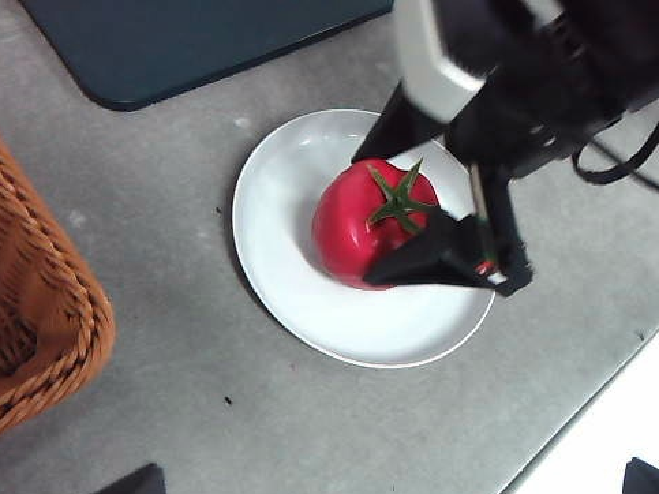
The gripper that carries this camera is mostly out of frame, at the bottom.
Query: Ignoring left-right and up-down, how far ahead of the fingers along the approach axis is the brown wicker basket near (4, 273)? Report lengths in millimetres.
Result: It's 202 millimetres.
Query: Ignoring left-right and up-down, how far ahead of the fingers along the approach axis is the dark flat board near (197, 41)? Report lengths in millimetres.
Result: It's 360 millimetres.
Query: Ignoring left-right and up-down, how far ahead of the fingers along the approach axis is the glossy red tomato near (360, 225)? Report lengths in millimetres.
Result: It's 247 millimetres.
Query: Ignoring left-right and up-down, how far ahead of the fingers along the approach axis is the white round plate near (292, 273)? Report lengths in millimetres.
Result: It's 279 millimetres.
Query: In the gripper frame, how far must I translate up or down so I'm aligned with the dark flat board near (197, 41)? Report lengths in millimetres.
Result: The gripper's vertical error to the dark flat board near (197, 41), expressed in its own frame, is 105 millimetres up.
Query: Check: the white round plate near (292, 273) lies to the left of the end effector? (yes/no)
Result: yes
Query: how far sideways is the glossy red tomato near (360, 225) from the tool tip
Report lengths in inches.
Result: Should be 0.8 inches to the left.
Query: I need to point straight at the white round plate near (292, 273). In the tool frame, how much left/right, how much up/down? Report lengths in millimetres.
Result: Shift 68 millimetres to the left and 35 millimetres down.
